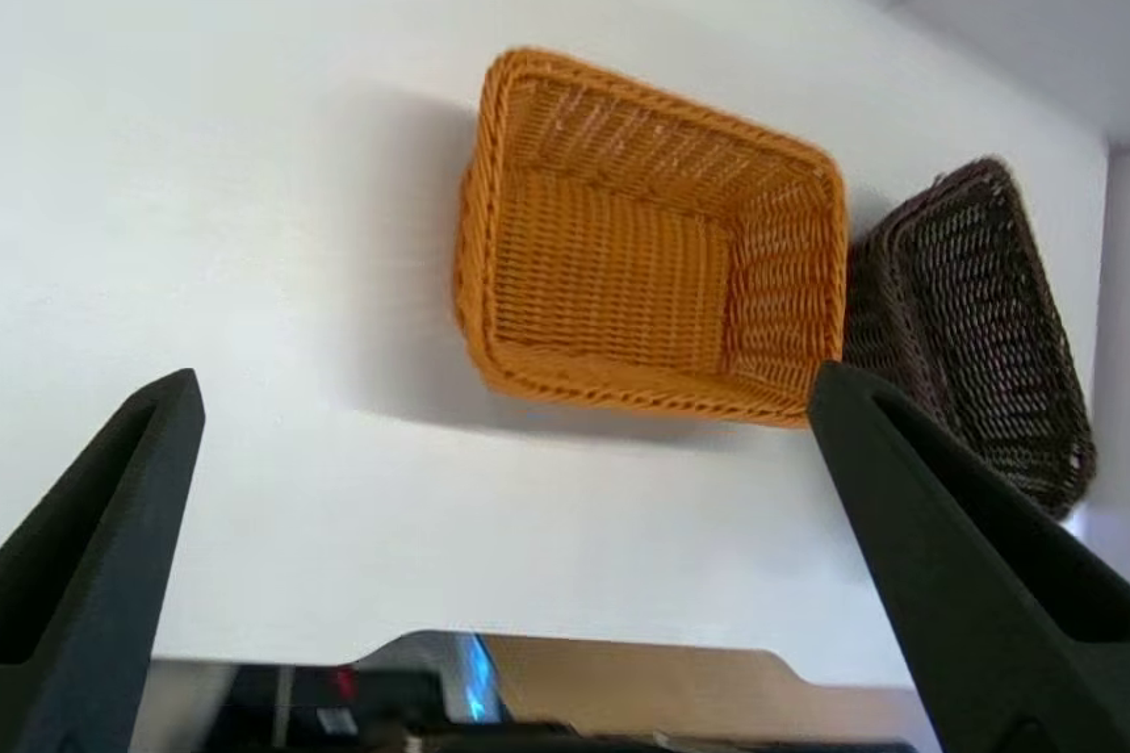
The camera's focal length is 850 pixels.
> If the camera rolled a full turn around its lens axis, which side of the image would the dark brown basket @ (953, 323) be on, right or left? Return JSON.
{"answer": "right"}
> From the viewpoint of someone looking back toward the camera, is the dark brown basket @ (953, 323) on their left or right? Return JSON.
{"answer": "left"}
